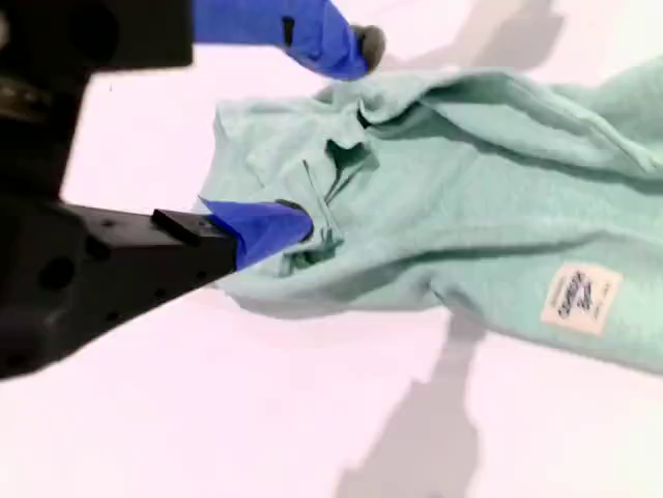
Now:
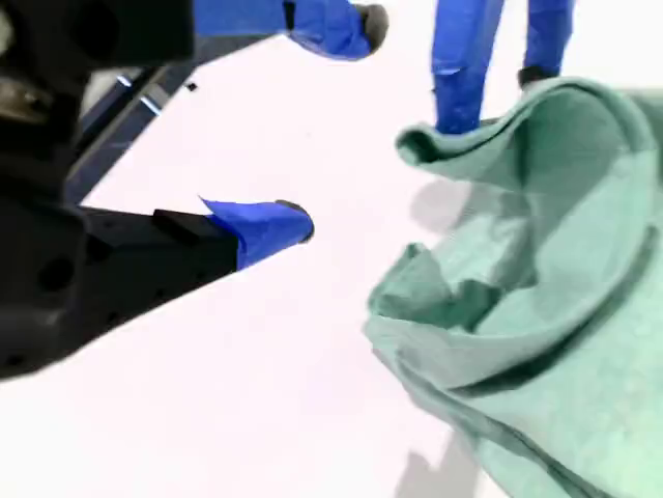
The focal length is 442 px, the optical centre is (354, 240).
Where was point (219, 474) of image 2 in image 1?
[119, 404]
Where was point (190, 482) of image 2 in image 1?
[100, 419]
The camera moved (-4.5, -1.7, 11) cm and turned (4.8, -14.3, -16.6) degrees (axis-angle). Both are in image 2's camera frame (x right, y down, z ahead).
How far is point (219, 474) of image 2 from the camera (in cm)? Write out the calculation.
In image 1: (119, 404)
Lens distortion: too large to triangulate
Estimated depth ≈ 22.5 cm
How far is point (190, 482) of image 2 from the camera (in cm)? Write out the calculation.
In image 1: (100, 419)
Lens distortion: too large to triangulate
Estimated depth ≈ 23.6 cm
